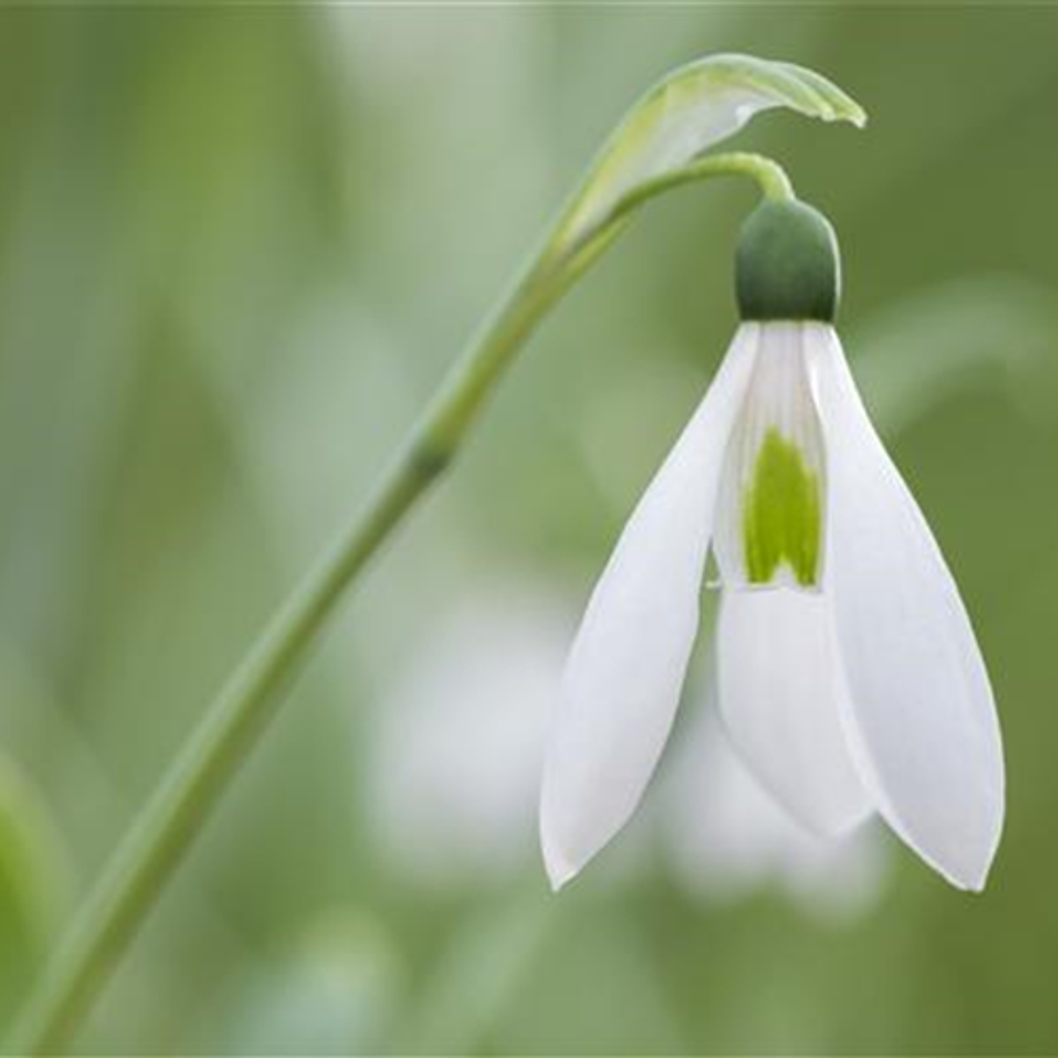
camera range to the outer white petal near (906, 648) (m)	0.17
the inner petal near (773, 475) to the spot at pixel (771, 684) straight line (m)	0.01
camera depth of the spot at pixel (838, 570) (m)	0.18
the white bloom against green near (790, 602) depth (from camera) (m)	0.19
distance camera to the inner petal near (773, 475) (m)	0.18
